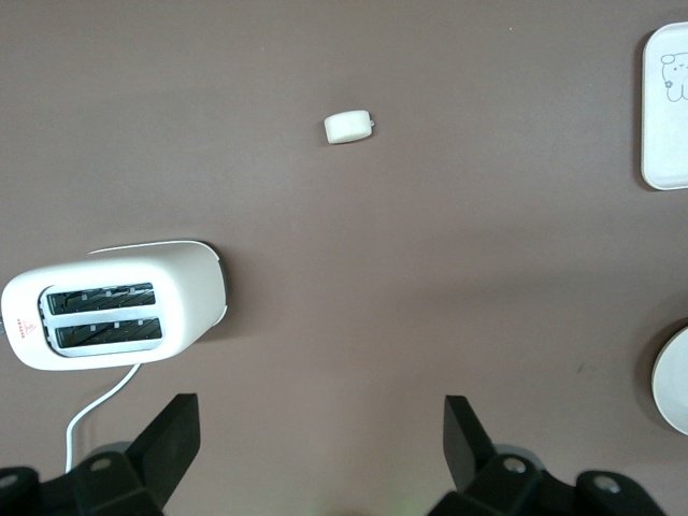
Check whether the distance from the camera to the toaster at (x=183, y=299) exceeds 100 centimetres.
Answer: No.
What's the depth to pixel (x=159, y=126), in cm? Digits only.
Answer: 59.9
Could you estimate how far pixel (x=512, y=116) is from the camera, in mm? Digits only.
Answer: 586
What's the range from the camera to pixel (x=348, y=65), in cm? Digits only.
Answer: 58.0
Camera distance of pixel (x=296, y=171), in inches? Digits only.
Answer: 23.9
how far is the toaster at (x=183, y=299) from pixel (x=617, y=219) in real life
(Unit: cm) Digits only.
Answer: 61.1
